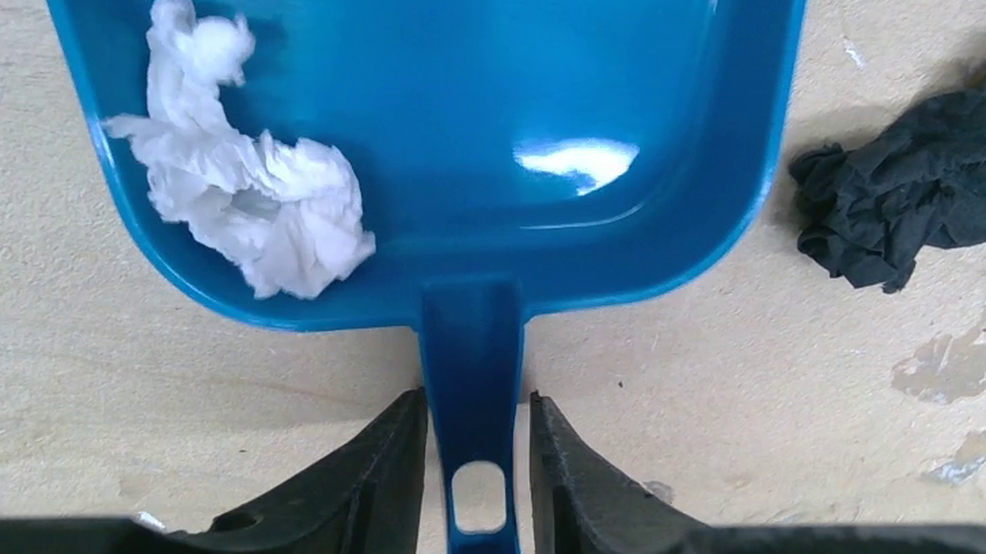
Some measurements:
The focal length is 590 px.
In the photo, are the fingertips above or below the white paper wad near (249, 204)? Below
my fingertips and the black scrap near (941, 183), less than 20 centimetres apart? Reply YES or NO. YES
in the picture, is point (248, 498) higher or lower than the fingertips Lower
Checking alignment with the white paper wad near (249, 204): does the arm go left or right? Left
